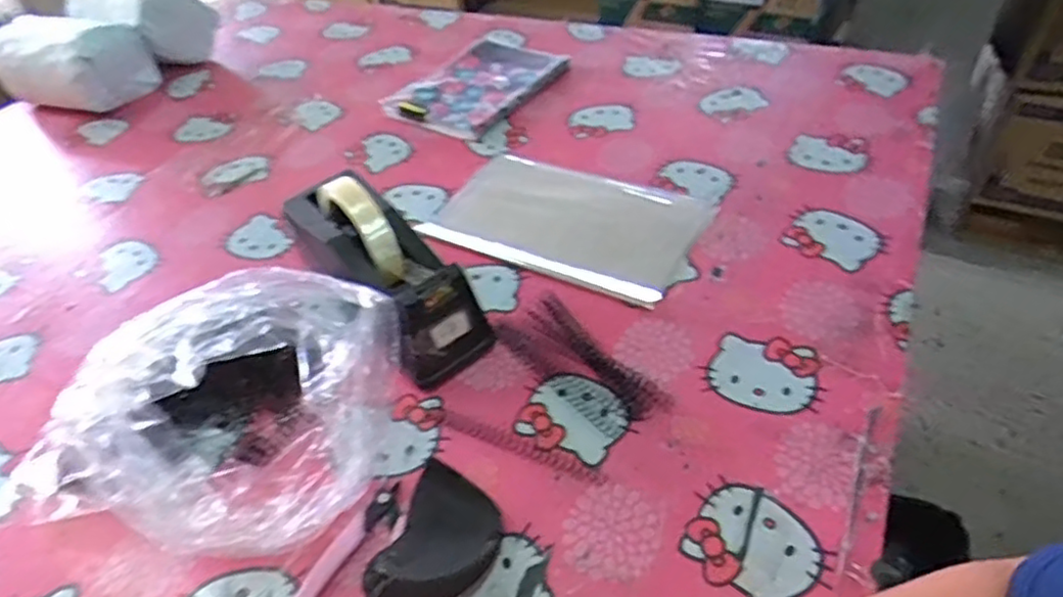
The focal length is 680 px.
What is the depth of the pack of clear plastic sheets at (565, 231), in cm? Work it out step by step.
Endpoints: (414, 227), (716, 207)
Physical span ≈ 30.3 cm
Apparent span = √((716 - 414)² + (227 - 207)²) = 303 px
Distance from the camera = focal length × physical span / apparent span = 680 × 30.3 / 303 = 68.0 cm
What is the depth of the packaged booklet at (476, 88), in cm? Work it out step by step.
Endpoints: (381, 105), (569, 59)
Physical span ≈ 26.1 cm
Apparent span = √((569 - 381)² + (105 - 59)²) = 194 px
Distance from the camera = focal length × physical span / apparent span = 680 × 26.1 / 194 = 91.5 cm
